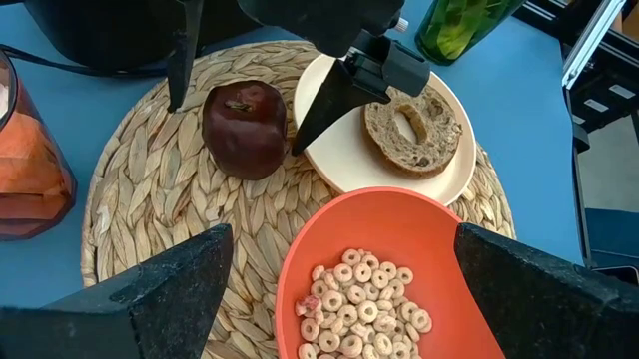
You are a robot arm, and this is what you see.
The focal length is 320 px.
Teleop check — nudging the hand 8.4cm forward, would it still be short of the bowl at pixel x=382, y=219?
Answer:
Yes
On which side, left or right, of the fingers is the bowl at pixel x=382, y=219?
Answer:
Right
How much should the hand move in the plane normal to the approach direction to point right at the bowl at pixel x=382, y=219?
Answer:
Right 3.3cm, down 4.9cm
